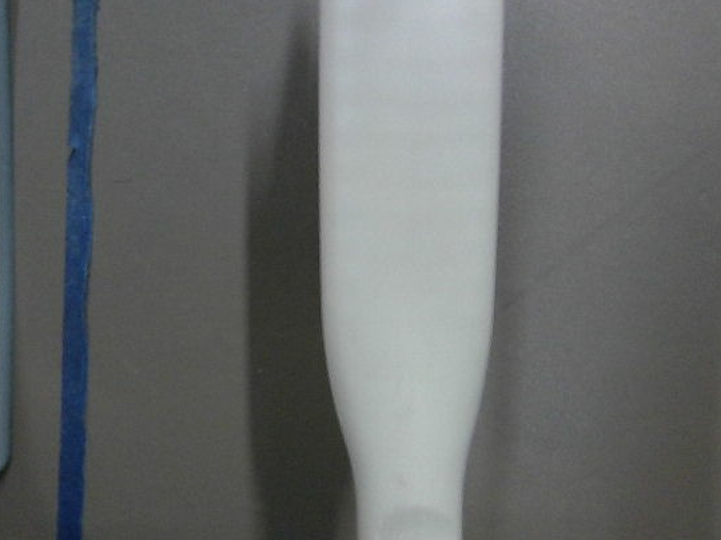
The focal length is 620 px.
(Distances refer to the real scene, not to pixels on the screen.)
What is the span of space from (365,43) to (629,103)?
0.14m

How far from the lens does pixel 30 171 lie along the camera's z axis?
0.731ft

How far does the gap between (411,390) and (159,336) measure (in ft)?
0.44

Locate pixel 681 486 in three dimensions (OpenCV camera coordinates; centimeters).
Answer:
(11.9, 8.1, 23.1)

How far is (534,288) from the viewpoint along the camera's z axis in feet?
0.74

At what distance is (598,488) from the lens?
0.23 m

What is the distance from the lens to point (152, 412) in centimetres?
22.9

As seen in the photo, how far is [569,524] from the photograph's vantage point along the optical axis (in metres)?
0.23

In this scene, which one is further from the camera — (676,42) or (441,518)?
(676,42)

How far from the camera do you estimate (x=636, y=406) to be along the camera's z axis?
0.23m

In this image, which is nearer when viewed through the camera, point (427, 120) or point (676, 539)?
point (427, 120)

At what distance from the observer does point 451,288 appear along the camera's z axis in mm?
122

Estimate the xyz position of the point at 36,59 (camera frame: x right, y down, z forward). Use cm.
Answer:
(-11.7, -7.6, 22.0)

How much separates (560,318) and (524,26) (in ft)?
0.35

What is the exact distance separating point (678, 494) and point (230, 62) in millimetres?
229

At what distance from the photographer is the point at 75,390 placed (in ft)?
0.75

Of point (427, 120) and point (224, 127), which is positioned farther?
point (224, 127)

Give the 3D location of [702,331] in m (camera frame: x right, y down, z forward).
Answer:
(0.125, 0.022, 0.228)

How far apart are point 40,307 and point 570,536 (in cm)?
21.5

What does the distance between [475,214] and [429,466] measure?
51 millimetres

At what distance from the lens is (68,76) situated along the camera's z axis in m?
0.22
